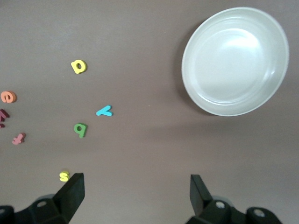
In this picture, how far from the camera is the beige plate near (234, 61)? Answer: 353 millimeters from the camera.
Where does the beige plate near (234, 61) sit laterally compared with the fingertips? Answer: My estimate is 178 millimeters right.
